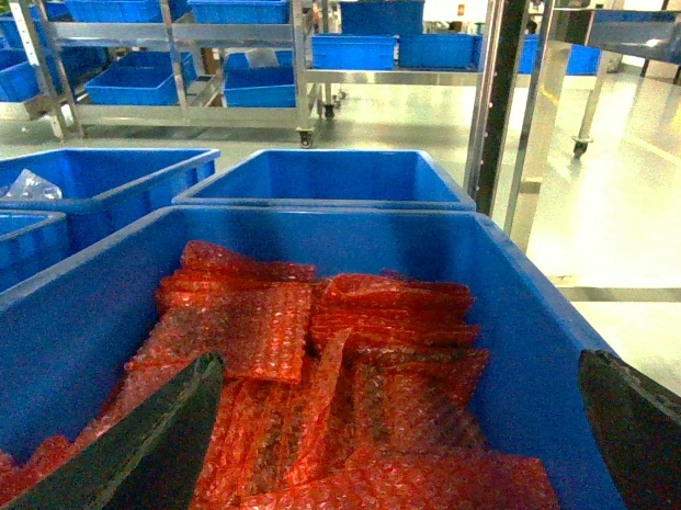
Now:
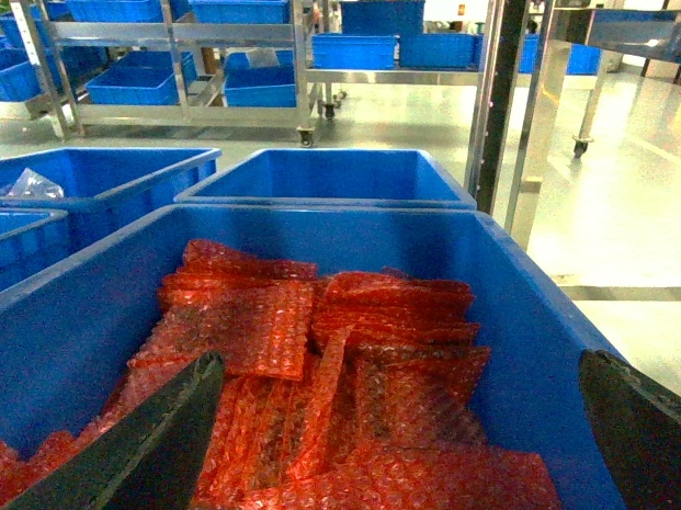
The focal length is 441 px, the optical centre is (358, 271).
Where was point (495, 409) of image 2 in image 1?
[494, 412]
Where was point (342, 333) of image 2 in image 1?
[341, 336]
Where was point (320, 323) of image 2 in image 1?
[319, 325]
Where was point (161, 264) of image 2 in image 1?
[159, 266]
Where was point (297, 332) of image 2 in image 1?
[296, 335]
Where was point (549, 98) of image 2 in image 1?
[549, 98]
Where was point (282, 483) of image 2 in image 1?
[279, 488]
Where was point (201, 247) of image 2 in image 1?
[199, 249]
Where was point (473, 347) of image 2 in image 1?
[472, 349]
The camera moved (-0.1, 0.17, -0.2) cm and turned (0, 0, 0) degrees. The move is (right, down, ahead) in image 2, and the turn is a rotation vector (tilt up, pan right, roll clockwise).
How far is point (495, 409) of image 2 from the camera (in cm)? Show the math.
In image 1: (494, 412)
Lens distortion: small
Without the rotation = (494, 412) rotated by (0, 0, 0) degrees = (494, 412)
Shift in y = 412 - 409 = 3 px, too small to triangulate
Estimated depth ≈ 34.4 cm
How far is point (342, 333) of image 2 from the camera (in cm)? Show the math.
In image 1: (341, 336)
Lens distortion: small
Without the rotation = (341, 336) rotated by (0, 0, 0) degrees = (341, 336)
Shift in y = 336 - 333 = 3 px, too small to triangulate
Estimated depth ≈ 36.1 cm
